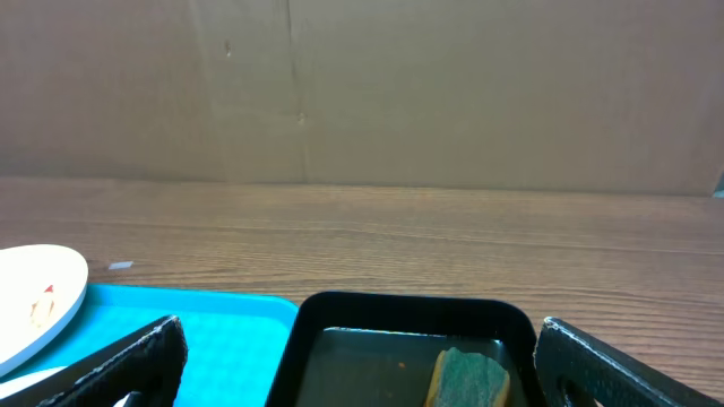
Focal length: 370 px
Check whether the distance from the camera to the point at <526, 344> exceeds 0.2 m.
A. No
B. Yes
B.
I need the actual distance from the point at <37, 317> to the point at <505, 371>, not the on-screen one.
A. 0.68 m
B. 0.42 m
B.
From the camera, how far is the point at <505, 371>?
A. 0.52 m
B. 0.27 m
B.
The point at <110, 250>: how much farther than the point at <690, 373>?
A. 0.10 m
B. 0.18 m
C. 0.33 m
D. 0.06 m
B.
